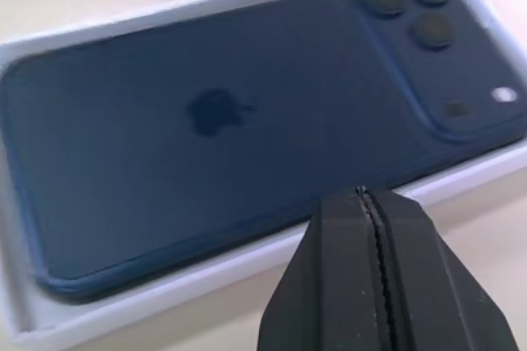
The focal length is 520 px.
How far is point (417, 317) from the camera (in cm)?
6.2
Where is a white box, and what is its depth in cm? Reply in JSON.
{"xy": [40, 324], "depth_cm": 12.2}
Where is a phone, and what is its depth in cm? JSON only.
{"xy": [376, 71], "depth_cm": 16.1}
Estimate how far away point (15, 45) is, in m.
0.150
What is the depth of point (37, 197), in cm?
12.7
